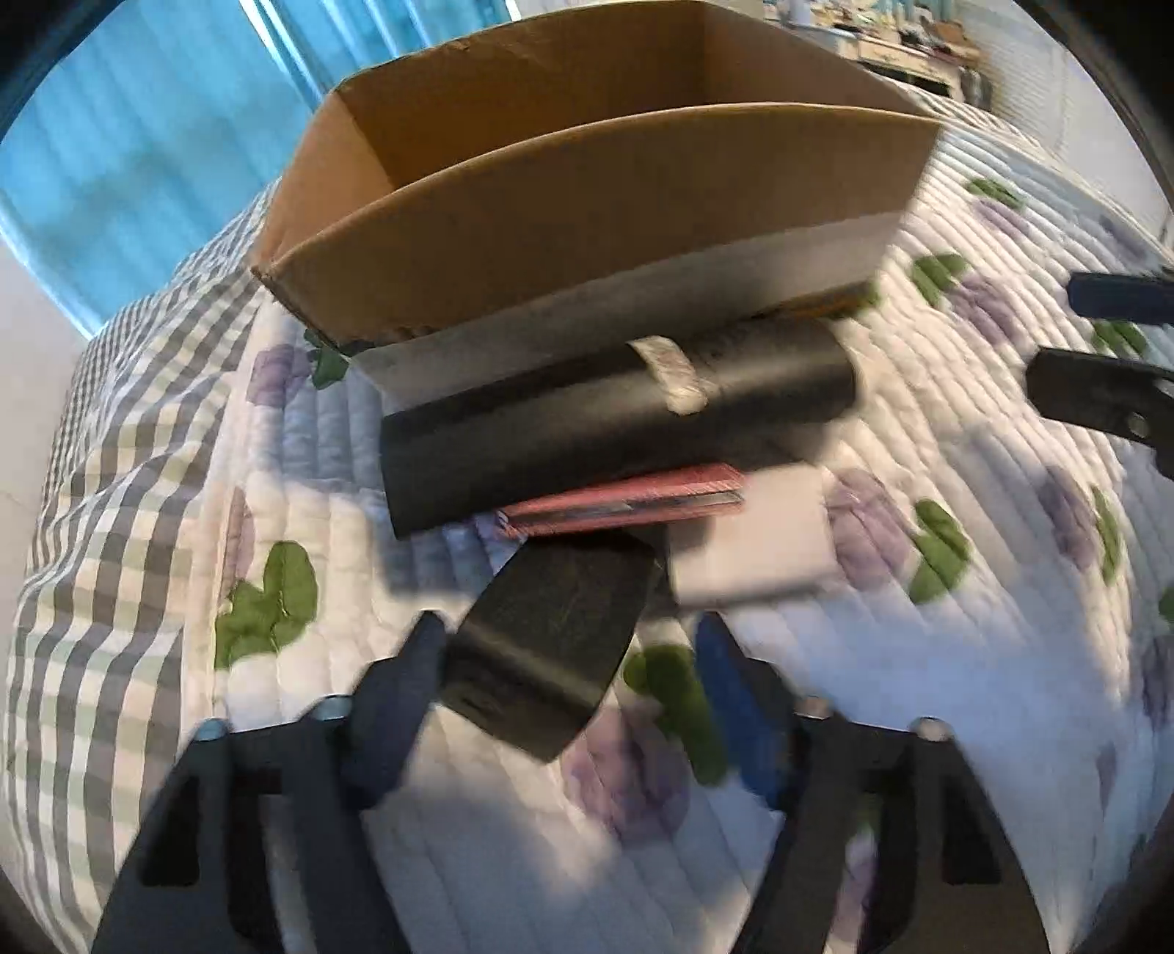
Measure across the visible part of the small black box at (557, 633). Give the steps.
Actual span ≈ 3.7 cm
Opposite edges: (482, 593), (619, 667)
Span in the image = √((619 - 482)² + (667 - 593)²) = 156 px
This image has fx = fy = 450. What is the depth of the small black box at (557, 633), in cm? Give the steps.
Depth = focal length · actual span / span in the image = 450 · 3.7 / 156 = 10.7 cm
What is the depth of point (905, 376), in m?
0.148
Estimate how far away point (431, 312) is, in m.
0.103
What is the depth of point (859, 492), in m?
0.138
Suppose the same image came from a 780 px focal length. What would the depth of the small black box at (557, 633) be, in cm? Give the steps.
Depth = focal length · actual span / span in the image = 780 · 3.7 / 156 = 18.5 cm
